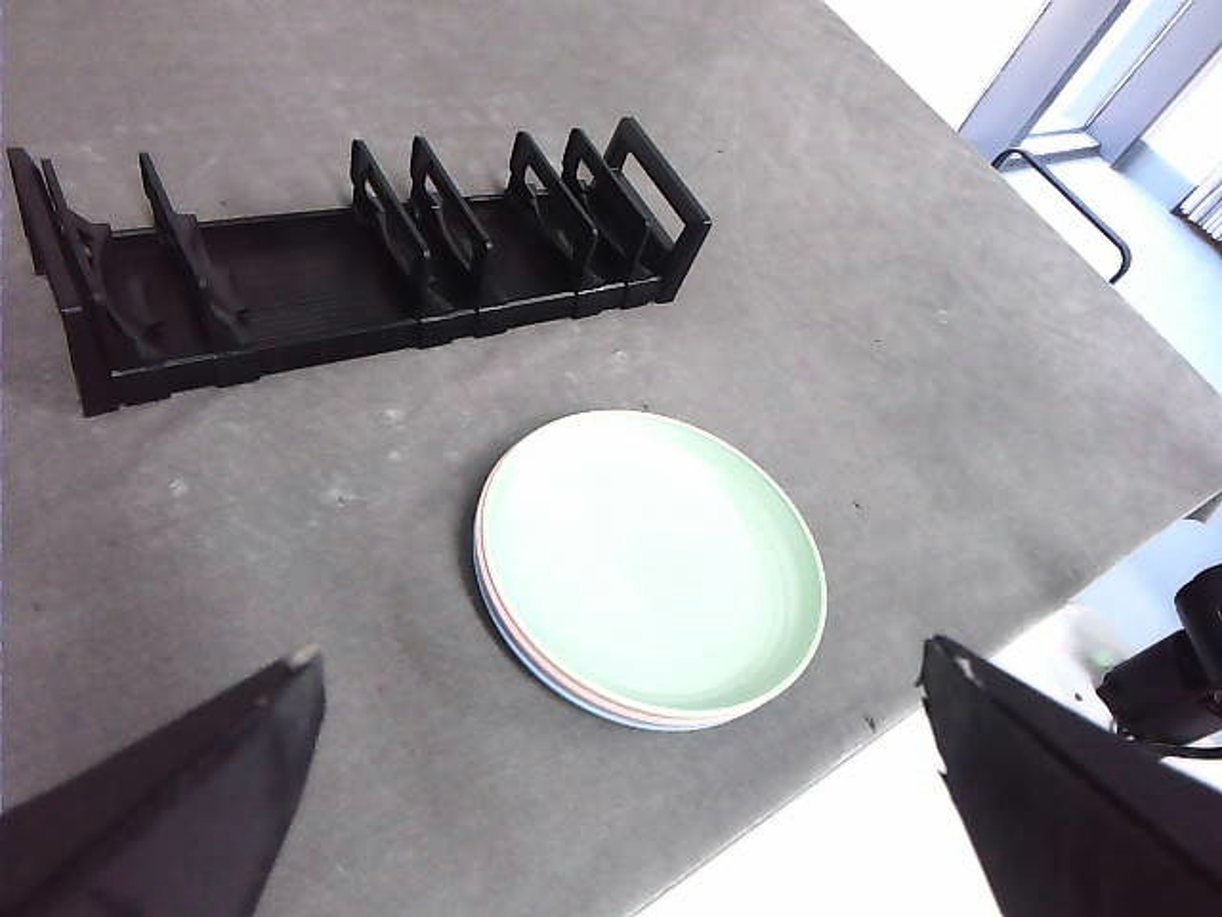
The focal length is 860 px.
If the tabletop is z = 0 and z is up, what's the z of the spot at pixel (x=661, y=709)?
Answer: About 2.2 centimeters.
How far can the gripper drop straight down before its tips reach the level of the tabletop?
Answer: About 31.6 centimeters.
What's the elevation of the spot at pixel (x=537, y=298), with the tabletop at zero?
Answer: About 2.1 centimeters.
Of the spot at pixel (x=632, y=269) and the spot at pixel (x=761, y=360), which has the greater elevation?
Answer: The spot at pixel (x=632, y=269).
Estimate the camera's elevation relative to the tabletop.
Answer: About 42.5 centimeters.
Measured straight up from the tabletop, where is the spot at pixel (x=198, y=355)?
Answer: About 2.1 centimeters.
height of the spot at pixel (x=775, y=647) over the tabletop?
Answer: About 1.5 centimeters.
